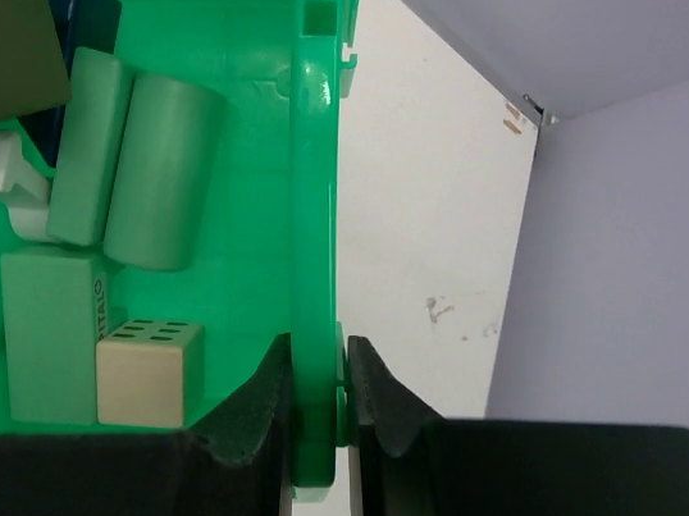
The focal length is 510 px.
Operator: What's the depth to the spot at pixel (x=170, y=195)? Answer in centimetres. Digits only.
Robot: 18.8
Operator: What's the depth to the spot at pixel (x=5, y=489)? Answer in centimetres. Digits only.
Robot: 3.0
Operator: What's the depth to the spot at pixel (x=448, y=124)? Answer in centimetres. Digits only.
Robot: 49.0
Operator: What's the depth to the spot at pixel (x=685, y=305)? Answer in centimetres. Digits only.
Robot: 44.8
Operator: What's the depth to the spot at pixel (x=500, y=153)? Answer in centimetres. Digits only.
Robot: 53.5
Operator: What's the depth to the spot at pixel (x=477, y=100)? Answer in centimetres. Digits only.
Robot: 51.8
